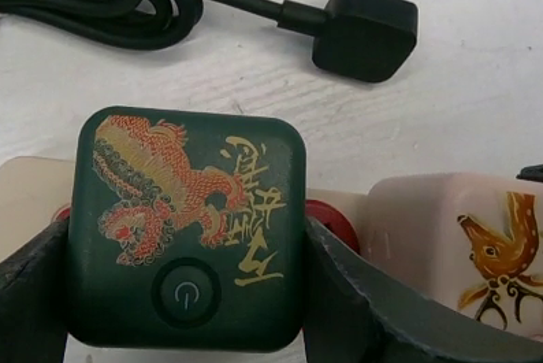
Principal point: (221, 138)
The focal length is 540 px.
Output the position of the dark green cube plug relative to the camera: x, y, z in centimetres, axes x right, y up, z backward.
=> (-0.8, -1.9, -12.1)
